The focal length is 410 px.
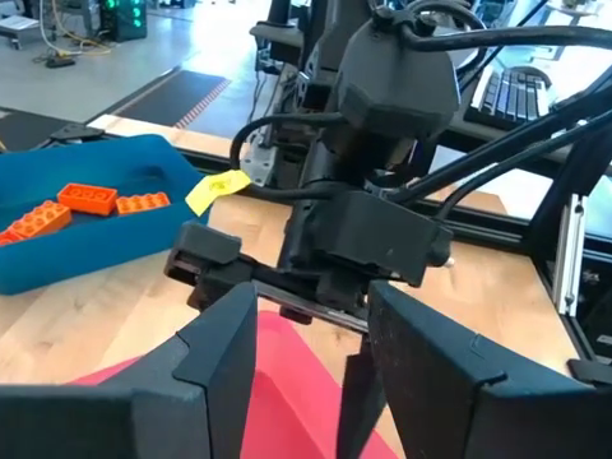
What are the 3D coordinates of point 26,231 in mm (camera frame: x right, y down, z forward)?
(-307, 2, 427)

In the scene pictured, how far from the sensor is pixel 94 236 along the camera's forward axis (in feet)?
1.323

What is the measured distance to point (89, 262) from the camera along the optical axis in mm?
421

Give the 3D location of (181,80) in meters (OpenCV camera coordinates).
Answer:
(-1.068, -1.272, 3.466)

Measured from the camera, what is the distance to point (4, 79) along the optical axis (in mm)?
2902

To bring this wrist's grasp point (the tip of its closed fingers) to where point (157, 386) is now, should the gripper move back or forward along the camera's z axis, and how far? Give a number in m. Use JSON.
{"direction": "back", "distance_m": 0.054}

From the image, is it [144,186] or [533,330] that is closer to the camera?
[533,330]

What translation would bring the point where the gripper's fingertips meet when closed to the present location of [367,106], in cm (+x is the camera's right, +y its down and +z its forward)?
(2.7, -7.8, 8.8)

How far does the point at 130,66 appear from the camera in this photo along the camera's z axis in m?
3.566

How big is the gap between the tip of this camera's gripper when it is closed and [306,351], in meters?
0.221

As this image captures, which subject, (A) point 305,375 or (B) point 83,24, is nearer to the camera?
(A) point 305,375

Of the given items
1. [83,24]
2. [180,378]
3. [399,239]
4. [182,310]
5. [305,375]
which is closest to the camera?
[180,378]

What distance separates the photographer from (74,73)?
322.0 centimetres

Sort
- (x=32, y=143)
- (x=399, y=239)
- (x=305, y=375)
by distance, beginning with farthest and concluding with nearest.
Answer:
(x=32, y=143), (x=305, y=375), (x=399, y=239)

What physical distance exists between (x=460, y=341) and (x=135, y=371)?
0.054 meters

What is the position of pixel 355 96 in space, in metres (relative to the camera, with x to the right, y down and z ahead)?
(0.023, -0.064, 0.202)

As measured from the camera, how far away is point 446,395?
0.067m

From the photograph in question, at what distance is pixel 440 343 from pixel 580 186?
0.574 meters

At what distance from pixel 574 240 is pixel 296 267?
1.514ft

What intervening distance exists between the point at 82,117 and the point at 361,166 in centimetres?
289.4

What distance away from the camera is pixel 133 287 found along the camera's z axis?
1.395 feet

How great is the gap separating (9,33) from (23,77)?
0.992 m

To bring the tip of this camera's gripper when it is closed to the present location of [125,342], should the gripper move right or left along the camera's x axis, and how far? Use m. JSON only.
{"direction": "left", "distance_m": 0.169}

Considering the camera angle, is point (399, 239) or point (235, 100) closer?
point (399, 239)

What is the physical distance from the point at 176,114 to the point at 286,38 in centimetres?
220.8

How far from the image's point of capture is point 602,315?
63.2cm

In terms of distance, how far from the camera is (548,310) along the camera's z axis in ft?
1.699
